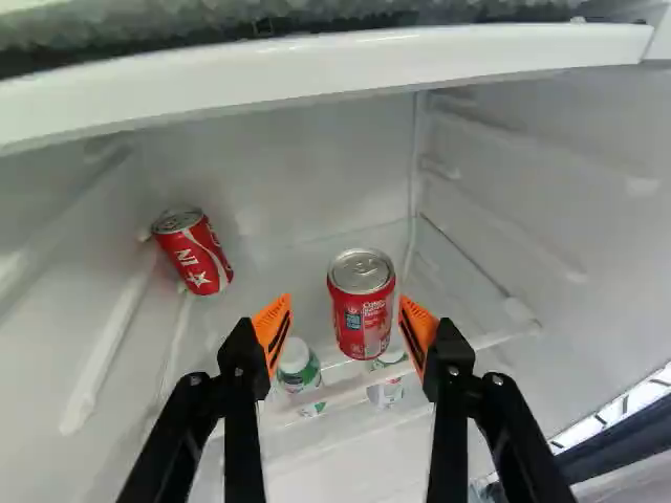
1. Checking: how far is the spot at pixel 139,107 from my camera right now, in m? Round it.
0.08 metres
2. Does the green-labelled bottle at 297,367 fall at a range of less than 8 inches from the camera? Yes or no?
no
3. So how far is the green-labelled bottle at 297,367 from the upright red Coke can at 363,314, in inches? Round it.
6 inches
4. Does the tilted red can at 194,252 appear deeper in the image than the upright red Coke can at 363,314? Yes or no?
yes
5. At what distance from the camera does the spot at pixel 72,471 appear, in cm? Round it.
14 centimetres
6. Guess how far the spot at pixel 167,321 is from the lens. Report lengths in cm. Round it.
28 centimetres
